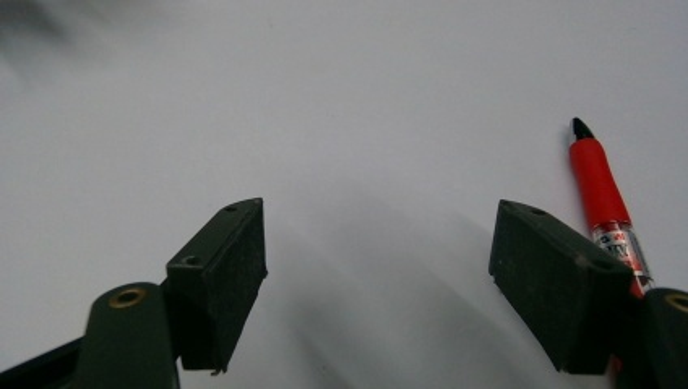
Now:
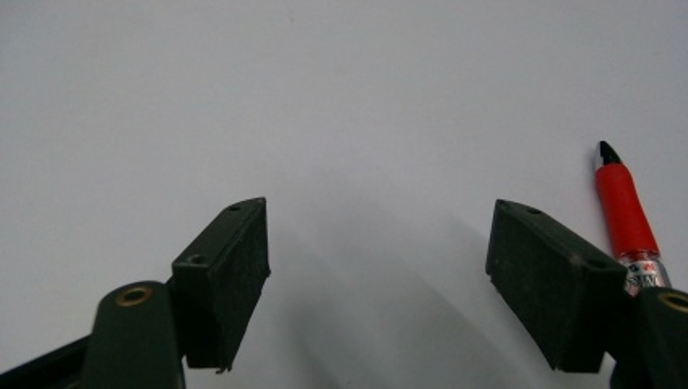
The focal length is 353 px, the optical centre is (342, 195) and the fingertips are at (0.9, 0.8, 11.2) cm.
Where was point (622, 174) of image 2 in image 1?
[594, 148]
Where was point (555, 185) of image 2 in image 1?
[530, 165]
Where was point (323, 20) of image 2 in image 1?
[303, 23]
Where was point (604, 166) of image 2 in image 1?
[577, 141]
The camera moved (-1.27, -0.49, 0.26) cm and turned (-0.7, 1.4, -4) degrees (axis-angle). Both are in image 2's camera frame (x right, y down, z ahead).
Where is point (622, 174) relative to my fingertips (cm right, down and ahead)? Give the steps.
In image 1: (594, 148)
Lens distortion: small
With the camera's turn undone = (594, 148) rotated by (0.7, -1.4, 4) degrees = (584, 162)
Shift in x = 584 - 622 = -38 px
Pixels from centre = 584 - 342 = 242 px
Depth = (focal length * move right - pixels from centre * move ahead) / shift = (353 * (-1.27) - 242 * 0.26) / (-38) = (-448.31 - 62.92) / (-38) = -511.23 / (-38) = 13.5 cm
Right of the camera = (x - centre x) * depth / focal length = (622 - 342) * 13.5 / 353 = 10.7 cm
Down from the camera = (y - centre y) * depth / focal length = (174 - 195) * 13.5 / 353 = -0.8 cm
Offset = (right, down, depth) - fingertips = (10.7, -0.8, 13.5) - (0.9, 0.8, 11.2) = (9.8, -1.6, 2.3) cm
Would the fingertips close on that exact spot? no
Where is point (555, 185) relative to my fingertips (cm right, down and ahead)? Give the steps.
In image 1: (530, 165)
Lens distortion: small
With the camera's turn undone = (530, 165) rotated by (0.7, -1.4, 4) degrees = (521, 174)
Shift in x = 521 - 555 = -34 px
Pixels from centre = 521 - 342 = 179 px
Depth = (focal length * move right - pixels from centre * move ahead) / shift = (353 * (-1.27) - 179 * 0.26) / (-34) = (-448.31 - 46.54) / (-34) = -494.85 / (-34) = 14.6 cm
Right of the camera = (x - centre x) * depth / focal length = (555 - 342) * 14.6 / 353 = 8.8 cm
Down from the camera = (y - centre y) * depth / focal length = (185 - 195) * 14.6 / 353 = -0.4 cm
Offset = (right, down, depth) - fingertips = (8.8, -0.4, 14.6) - (0.9, 0.8, 11.2) = (7.9, -1.2, 3.4) cm
Would the fingertips close on that exact spot? no
